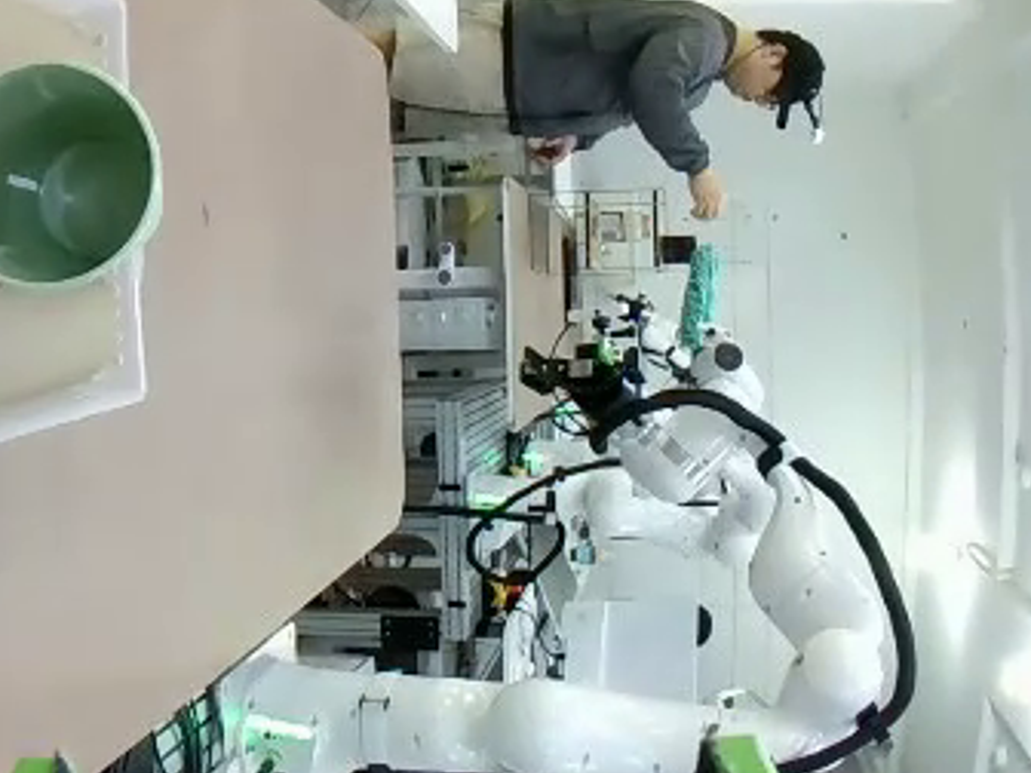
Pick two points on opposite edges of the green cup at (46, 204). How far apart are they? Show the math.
True span ≈ 8.5 cm
Opposite edges: (46, 62), (46, 286)
Span in pixels = 286 − 62 = 224 px
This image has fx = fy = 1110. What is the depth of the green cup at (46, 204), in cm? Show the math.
Depth = focal length × true span ÷ span in pixels = 1110 × 8.5 ÷ 224 = 42.1 cm
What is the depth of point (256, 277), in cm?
90.1
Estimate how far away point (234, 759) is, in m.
1.195
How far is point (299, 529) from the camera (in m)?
0.995
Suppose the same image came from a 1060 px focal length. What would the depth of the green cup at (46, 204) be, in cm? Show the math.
Depth = focal length × true span ÷ span in pixels = 1060 × 8.5 ÷ 224 = 40.2 cm
